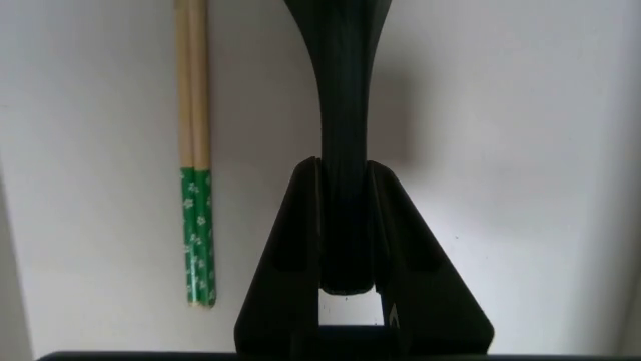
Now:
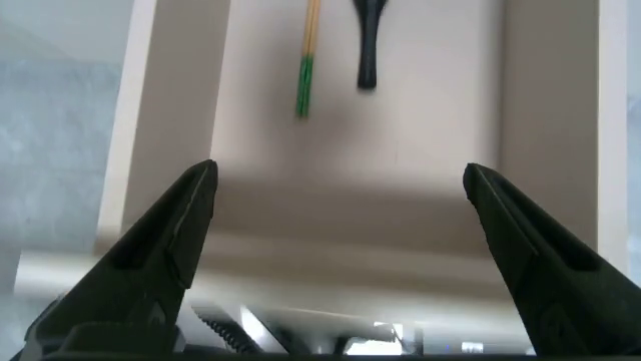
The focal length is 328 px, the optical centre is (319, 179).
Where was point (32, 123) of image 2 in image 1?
out of view
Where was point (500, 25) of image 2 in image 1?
out of view
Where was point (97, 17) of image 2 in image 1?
out of view
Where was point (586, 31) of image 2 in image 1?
out of view
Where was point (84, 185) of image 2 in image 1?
out of view
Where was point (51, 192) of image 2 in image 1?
out of view
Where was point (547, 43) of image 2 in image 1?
out of view
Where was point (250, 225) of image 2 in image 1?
out of view
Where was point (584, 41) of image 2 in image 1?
out of view
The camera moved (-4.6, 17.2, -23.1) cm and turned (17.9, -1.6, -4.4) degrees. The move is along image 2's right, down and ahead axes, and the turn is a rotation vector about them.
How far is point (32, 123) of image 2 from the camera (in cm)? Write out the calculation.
Match in image 1: out of view, so can't triangulate
Depth ~ 76.5 cm
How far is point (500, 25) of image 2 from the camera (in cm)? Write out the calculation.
Match in image 1: out of view, so can't triangulate
Depth ~ 35.2 cm
